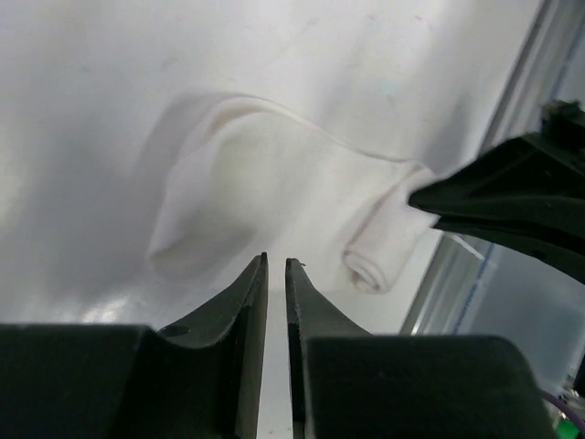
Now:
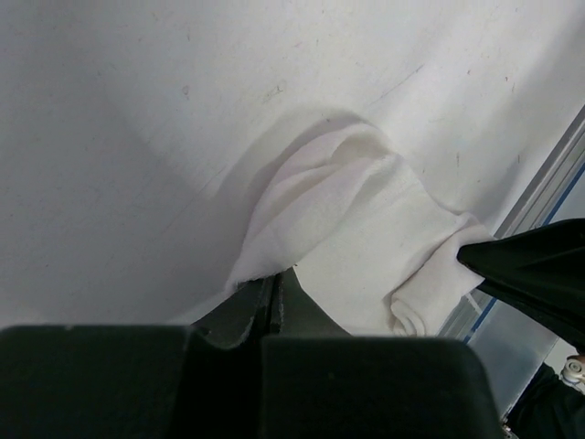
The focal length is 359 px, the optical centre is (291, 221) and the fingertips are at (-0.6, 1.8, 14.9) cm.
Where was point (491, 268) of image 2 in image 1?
[441, 203]
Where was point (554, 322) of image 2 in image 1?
[508, 237]
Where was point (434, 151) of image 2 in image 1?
[359, 96]
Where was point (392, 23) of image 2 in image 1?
out of view
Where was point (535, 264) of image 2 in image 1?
[480, 189]
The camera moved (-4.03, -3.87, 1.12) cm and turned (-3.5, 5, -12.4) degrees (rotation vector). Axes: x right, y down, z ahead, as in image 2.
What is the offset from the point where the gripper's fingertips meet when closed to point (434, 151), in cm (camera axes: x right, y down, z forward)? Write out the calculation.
Match in image 1: (359, 96)
Lens distortion: small
Without the rotation = (359, 96) rotated by (3.5, -5, 12.4) degrees = (356, 88)
Shift in x = 356 - 434 = -78 px
Pixels from centre = 356 - 291 = 65 px
Depth = (focal length * move right - pixels from centre * move ahead) / shift = (359 * (-4.03) - 65 * 1.12) / (-78) = (-1446.77 - 72.8) / (-78) = -1519.57 / (-78) = 19.5 cm
Right of the camera: about 7.9 cm
Down from the camera: about -3.9 cm
Offset = (right, down, depth) - fingertips = (7.9, -3.9, 19.5) - (-0.6, 1.8, 14.9) = (8.5, -5.7, 4.6) cm
Is that point where the fingertips would close? no
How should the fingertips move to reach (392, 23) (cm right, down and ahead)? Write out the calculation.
Match in image 1: out of view, so can't triangulate
Estimated depth: about 14.2 cm
Right of the camera = (x - centre x) * depth / focal length = (392 - 291) * 14.2 / 359 = 4.0 cm
Down from the camera = (y - centre y) * depth / focal length = (23 - 221) * 14.2 / 359 = -7.8 cm
Offset = (right, down, depth) - fingertips = (4.0, -7.8, 14.2) - (-0.6, 1.8, 14.9) = (4.6, -9.6, -0.7) cm
Is that point where the fingertips would close? no
